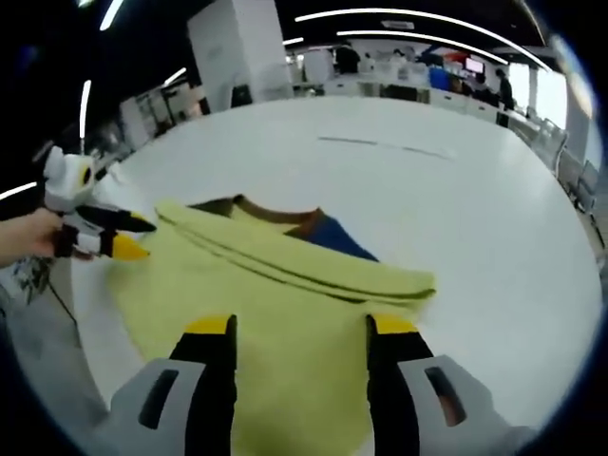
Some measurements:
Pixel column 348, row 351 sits 108mm from the camera.
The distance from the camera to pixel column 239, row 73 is 2070mm.
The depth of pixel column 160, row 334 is 130mm.
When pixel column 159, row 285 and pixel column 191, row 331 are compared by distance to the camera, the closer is pixel column 191, row 331.
